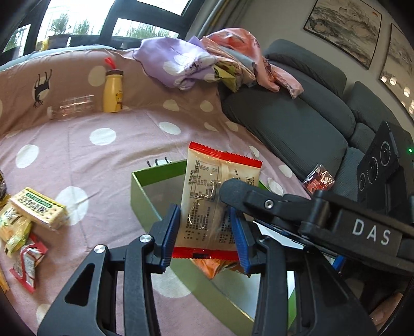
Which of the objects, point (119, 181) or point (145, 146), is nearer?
point (119, 181)

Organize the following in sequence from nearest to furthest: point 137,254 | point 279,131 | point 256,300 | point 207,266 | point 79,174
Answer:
point 137,254 < point 207,266 < point 256,300 < point 79,174 < point 279,131

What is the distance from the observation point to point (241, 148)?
552mm

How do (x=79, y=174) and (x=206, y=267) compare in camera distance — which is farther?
(x=79, y=174)

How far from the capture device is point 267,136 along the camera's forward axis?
0.67 metres

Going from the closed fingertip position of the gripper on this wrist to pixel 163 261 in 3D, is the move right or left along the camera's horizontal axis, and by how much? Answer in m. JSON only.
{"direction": "left", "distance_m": 0.021}

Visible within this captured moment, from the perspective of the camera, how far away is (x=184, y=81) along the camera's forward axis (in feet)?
1.72

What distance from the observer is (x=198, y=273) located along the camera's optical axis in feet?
0.43

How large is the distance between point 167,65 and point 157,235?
0.54 meters

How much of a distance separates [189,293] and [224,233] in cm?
12.3

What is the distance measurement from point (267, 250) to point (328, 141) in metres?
0.77

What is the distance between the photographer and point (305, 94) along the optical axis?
0.66 metres

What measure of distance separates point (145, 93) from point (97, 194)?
0.41 meters

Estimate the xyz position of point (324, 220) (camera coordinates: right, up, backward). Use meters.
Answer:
(0.041, -0.018, -0.042)

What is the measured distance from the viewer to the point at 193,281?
0.14m

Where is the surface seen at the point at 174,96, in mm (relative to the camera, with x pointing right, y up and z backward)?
(-130, 290, -574)

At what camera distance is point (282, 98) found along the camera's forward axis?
66.4cm

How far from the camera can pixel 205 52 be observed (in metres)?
0.51

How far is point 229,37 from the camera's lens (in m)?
0.57

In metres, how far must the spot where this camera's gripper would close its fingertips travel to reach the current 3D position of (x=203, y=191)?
0.02

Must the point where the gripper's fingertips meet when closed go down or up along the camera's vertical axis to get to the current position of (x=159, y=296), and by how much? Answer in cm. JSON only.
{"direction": "down", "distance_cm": 12.1}

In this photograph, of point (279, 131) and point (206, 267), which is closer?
point (206, 267)

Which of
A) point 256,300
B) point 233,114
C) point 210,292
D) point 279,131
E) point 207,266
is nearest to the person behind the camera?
point 210,292

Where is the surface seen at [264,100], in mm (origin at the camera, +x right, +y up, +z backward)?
(277, 334, -692)

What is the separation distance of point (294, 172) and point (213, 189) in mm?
634

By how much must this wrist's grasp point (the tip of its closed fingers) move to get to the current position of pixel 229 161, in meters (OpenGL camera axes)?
(0.018, 0.041, -0.001)

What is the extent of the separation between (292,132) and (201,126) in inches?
16.28
